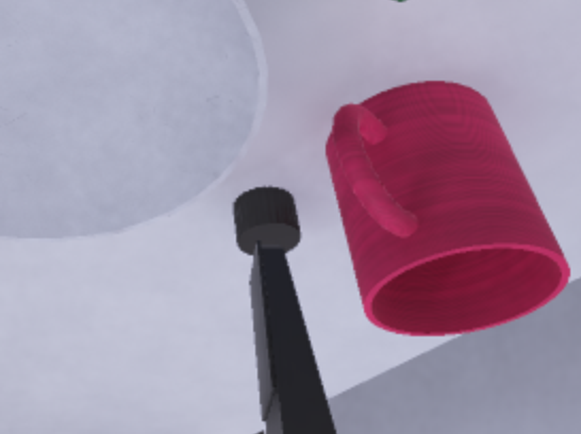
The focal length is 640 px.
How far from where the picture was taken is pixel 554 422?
603mm

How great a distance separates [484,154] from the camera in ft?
0.89

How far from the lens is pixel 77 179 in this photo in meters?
0.29

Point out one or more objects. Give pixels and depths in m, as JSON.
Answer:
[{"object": "bowl", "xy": [1, 52], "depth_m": 0.231}, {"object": "mug", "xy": [447, 213], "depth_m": 0.254}, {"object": "cap", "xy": [267, 220], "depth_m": 0.326}]

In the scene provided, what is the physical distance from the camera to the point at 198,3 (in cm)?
21.2

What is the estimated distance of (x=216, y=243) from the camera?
0.38 metres

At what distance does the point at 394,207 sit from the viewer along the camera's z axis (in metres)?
0.24
